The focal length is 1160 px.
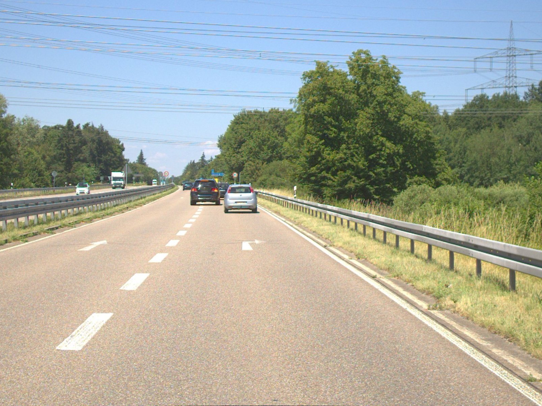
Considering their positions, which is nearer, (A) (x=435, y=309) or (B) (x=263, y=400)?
(B) (x=263, y=400)

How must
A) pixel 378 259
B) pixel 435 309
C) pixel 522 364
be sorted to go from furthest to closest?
pixel 378 259, pixel 435 309, pixel 522 364

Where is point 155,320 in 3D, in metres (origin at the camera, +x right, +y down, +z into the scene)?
(-1.28, 1.30, 12.88)

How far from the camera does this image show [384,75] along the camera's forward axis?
3069 inches

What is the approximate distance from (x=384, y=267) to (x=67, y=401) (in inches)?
526

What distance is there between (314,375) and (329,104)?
7000 centimetres

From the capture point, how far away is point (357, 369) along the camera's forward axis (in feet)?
31.4

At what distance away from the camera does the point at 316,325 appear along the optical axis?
41.3 feet

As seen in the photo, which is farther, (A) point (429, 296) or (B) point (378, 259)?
(B) point (378, 259)

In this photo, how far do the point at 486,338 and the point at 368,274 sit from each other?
7.71m

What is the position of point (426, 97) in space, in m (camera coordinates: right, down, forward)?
(10.71, -7.20, 79.95)

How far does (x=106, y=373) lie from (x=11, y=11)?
147 ft

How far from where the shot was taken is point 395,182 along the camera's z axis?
255ft

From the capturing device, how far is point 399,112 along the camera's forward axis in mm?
77663

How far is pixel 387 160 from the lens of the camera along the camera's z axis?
255 ft

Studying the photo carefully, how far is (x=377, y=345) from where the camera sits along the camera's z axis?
432 inches

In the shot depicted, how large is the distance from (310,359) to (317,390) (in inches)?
60.1

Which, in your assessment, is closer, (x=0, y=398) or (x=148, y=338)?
(x=0, y=398)

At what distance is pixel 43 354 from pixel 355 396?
10.8ft

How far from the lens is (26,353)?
10439 millimetres

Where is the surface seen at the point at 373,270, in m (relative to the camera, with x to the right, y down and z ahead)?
(1.75, 1.15, 19.81)

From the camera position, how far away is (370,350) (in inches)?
416

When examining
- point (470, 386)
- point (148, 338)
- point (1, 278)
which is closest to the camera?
point (470, 386)
